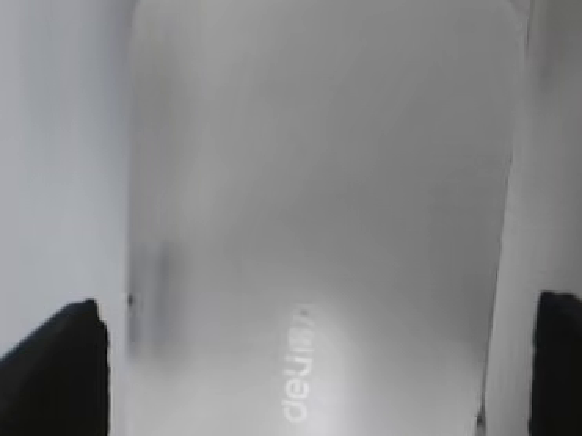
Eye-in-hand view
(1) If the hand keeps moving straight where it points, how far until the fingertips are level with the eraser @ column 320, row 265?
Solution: Approx. 1.8 cm.
